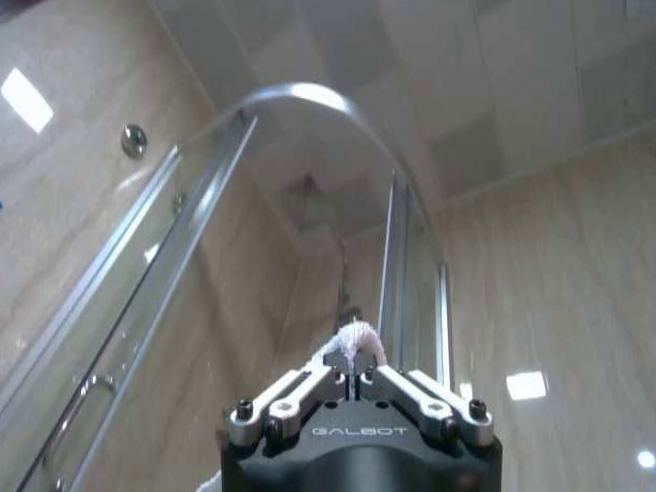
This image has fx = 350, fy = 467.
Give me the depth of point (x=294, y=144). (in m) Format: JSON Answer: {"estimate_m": 1.738}
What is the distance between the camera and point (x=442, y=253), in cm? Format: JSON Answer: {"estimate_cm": 147.7}
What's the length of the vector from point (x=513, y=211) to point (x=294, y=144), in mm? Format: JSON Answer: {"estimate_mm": 1028}
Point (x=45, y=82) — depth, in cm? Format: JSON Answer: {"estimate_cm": 111.3}
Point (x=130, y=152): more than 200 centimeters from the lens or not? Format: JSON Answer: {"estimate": false}
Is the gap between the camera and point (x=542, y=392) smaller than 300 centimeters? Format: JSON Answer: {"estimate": true}
